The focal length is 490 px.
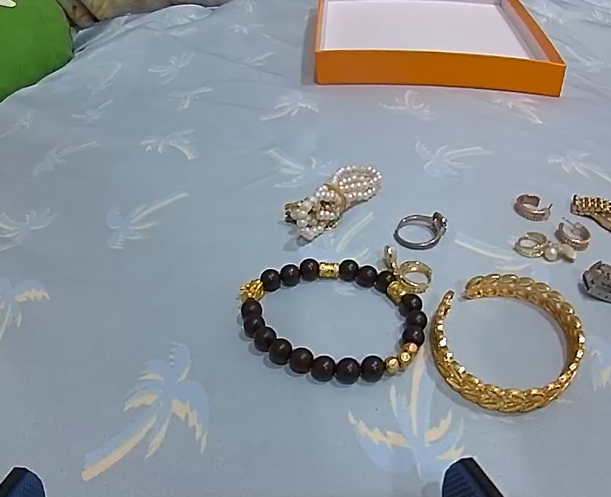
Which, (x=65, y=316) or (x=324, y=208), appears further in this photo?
(x=324, y=208)

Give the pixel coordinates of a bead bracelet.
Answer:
(333,320)

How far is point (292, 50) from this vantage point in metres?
0.449

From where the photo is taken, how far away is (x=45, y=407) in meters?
0.152

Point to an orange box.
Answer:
(433, 72)

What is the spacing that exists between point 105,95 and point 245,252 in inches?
11.64

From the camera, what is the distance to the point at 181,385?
0.159 metres

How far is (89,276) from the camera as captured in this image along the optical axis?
21.0 cm

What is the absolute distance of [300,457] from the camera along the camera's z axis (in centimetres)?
13.6

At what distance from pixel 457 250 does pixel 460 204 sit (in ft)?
0.125

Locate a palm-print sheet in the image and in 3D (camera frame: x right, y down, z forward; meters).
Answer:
(1,300), at (-0.144, 0.021, 0.201)

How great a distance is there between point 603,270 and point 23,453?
0.234 metres

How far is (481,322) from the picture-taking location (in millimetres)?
174

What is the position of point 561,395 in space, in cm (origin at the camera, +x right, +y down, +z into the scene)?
(8.9, 4.6, 14.6)

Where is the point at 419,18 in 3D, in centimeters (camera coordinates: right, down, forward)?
(12.6, -24.8, 47.7)

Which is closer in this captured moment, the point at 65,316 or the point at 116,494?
the point at 116,494

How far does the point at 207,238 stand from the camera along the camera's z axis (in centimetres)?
22.5

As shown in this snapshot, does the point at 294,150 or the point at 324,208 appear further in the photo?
the point at 294,150

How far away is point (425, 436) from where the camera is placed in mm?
139

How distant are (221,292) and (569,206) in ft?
0.604
